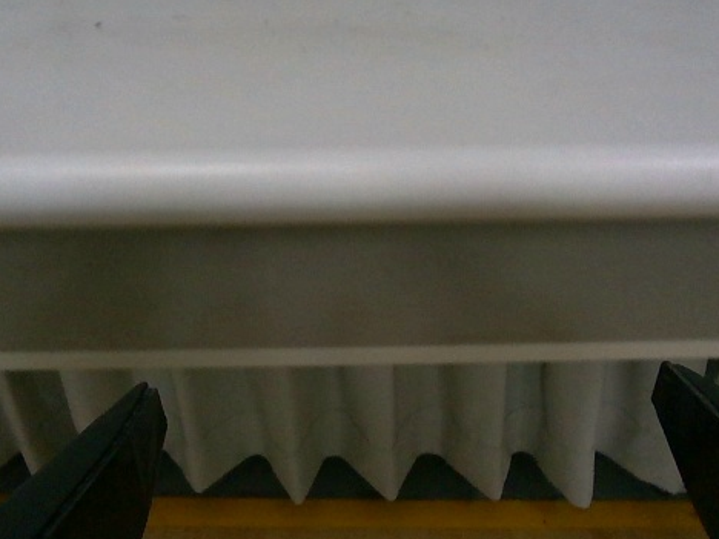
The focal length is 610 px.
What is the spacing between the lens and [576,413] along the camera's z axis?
2.785ft

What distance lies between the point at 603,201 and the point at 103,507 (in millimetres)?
196

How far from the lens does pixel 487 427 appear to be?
2.829 ft

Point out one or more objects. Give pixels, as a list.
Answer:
- worktop (332, 59)

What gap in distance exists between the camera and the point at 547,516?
0.88m

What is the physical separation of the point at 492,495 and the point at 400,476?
0.438ft

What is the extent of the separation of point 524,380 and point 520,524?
0.662ft

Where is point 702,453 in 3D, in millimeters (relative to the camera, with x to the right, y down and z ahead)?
(49, 26, 90)

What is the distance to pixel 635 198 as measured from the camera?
0.735 ft

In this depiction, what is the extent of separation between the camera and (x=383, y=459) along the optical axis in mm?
880

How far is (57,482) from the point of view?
7.6cm

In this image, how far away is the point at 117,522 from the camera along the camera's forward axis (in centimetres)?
8.5

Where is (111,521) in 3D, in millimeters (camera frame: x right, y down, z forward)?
(-34, 35, 83)

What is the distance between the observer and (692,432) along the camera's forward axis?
0.09 meters
